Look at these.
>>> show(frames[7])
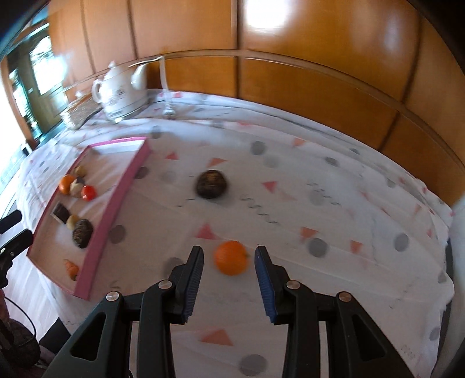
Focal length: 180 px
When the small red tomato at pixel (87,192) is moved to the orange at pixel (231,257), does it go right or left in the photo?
right
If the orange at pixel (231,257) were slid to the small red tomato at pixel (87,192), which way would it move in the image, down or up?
up
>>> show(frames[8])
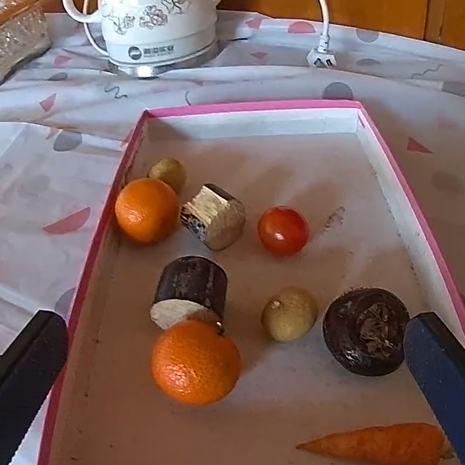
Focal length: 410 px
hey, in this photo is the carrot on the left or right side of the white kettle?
right
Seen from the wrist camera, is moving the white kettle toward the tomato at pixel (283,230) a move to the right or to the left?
right
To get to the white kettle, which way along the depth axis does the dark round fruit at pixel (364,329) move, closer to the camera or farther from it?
farther
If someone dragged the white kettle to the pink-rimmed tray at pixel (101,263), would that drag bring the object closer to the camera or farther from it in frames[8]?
closer
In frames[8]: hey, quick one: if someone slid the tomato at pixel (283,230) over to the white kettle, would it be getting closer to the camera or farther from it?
farther
